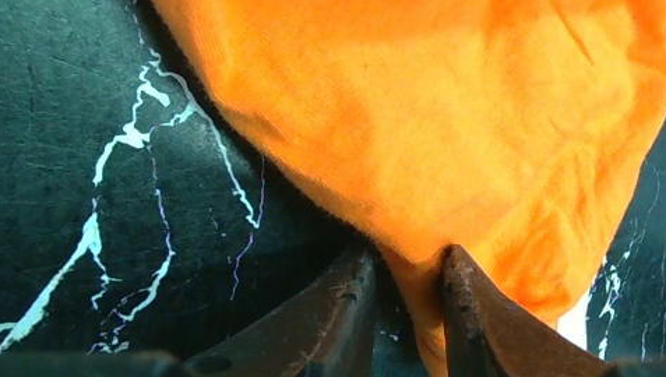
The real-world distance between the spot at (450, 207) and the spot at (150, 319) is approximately 2.8 in.
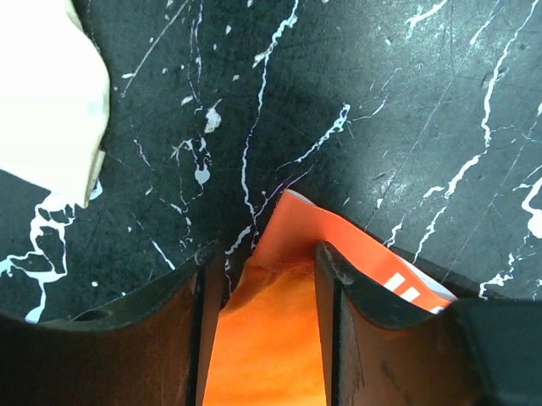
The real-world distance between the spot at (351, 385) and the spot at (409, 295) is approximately 3.4 in.
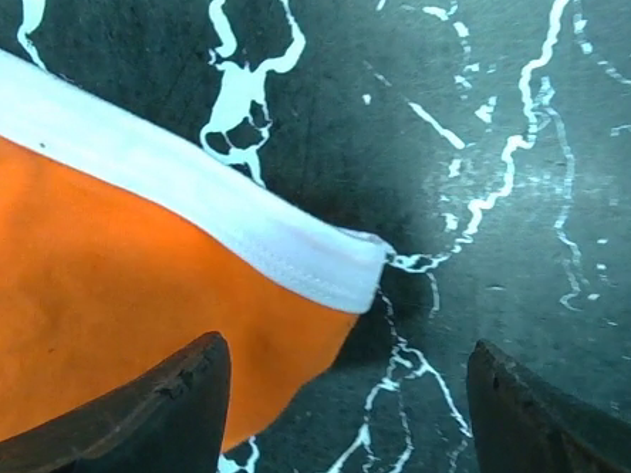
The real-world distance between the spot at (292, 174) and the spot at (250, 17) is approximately 1.4 in.
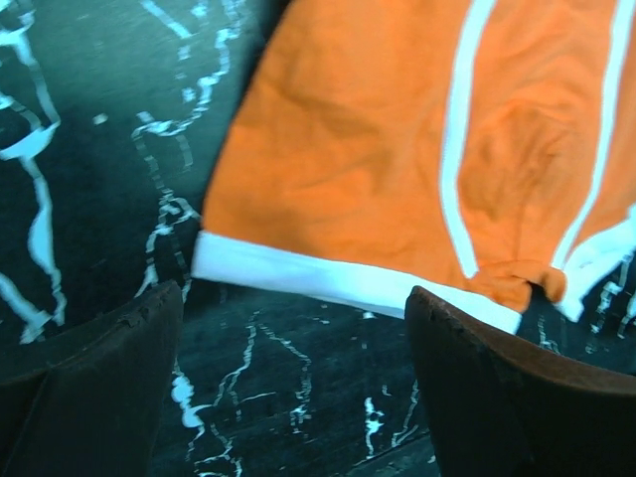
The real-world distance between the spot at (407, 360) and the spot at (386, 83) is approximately 6.0 in.
